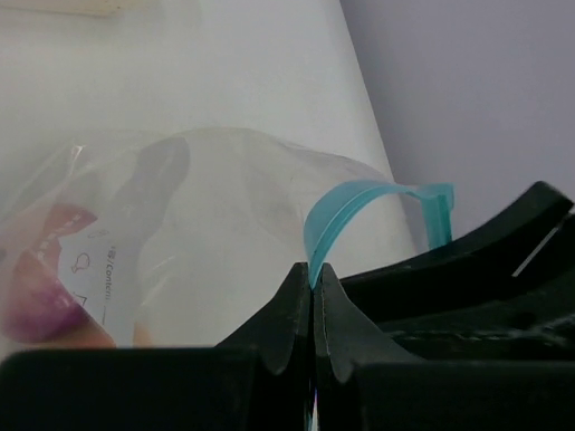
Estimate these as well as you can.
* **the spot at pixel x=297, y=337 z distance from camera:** 8 cm
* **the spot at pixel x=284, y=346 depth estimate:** 8 cm
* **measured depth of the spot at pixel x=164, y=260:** 39 cm
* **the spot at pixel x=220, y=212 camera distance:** 44 cm
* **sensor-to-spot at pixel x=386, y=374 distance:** 3 cm
